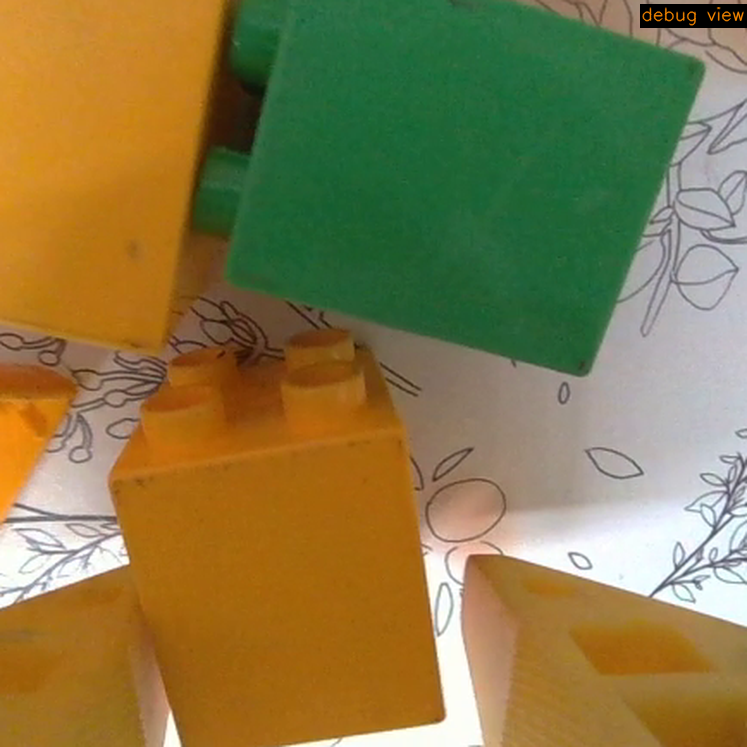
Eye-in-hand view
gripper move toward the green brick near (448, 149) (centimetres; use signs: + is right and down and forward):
1, -6, -1
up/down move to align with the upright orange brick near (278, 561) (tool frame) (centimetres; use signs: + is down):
-2
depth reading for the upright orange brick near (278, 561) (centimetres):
7
